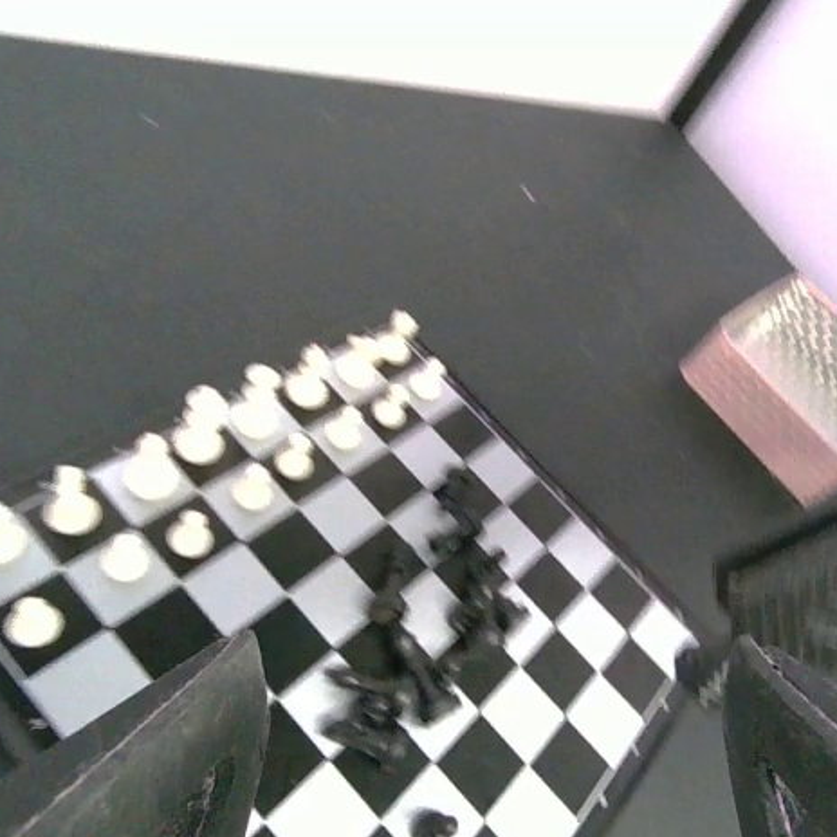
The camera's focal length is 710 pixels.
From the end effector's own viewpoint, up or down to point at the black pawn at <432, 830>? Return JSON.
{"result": "down"}
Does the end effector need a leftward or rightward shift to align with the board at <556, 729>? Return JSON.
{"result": "right"}
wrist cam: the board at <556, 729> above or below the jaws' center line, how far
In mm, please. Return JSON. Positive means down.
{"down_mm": 193}
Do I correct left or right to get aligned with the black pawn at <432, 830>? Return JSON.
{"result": "left"}
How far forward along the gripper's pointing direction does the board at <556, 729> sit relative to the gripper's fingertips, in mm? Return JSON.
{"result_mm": 166}
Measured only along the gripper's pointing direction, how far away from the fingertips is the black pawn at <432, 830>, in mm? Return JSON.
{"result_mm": 108}
